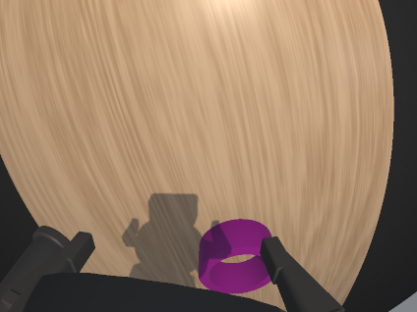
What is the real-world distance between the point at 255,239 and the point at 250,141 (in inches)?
4.28

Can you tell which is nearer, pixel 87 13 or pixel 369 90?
pixel 87 13

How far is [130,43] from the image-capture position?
170 millimetres

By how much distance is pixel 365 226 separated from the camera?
10.60 inches

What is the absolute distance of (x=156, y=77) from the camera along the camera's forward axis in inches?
7.23

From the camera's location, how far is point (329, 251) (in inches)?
11.22

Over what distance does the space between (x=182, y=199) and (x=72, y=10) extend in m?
0.251

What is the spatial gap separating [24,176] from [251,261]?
360 millimetres

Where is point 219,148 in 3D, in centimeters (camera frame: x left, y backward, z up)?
(-1.2, -21.2, 0.8)

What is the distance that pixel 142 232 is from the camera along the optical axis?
25.6cm

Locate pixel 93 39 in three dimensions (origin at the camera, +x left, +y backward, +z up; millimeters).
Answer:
(116, -165, 118)

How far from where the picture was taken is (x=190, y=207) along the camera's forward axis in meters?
0.240

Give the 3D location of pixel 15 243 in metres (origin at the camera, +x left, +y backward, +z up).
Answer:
(1.721, -1.167, -0.815)

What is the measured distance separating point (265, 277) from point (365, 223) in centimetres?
19.7

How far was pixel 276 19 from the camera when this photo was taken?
163 mm

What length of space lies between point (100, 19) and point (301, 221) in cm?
34.2

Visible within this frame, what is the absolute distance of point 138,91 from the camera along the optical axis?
0.188 meters

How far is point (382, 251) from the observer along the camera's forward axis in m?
1.241

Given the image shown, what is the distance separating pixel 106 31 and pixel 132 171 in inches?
6.02
